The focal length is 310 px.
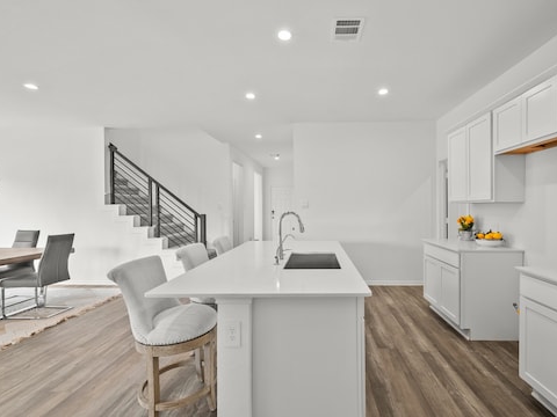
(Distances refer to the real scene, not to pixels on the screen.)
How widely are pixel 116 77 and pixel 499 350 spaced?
15.0ft

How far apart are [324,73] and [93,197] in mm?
4608

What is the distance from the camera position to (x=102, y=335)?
332 centimetres

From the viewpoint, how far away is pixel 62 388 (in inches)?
93.2

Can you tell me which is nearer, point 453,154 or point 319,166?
point 453,154

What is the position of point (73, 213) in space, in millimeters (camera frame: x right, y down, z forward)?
(-3491, 89, 5782)

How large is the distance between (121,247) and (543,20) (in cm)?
616

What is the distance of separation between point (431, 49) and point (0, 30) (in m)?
3.48

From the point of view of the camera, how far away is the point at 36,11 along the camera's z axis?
2.37m

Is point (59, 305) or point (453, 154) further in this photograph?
point (59, 305)

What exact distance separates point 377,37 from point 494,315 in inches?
106

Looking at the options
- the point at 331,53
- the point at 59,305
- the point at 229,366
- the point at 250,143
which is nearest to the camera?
the point at 229,366

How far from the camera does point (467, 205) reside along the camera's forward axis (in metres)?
3.85

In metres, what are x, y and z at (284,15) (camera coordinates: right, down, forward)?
(0.06, -1.40, 2.27)

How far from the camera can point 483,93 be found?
351cm

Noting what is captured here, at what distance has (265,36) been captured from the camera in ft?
8.37

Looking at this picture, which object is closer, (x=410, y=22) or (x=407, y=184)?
(x=410, y=22)

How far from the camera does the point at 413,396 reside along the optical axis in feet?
6.54

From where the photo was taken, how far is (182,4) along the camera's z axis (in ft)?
7.20

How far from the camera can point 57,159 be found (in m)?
5.83

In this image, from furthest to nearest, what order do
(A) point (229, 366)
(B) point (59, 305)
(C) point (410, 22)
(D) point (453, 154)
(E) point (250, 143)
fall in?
1. (E) point (250, 143)
2. (B) point (59, 305)
3. (D) point (453, 154)
4. (C) point (410, 22)
5. (A) point (229, 366)

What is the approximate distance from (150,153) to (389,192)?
537cm

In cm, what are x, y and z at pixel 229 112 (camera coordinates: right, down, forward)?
(-69, -139, 465)
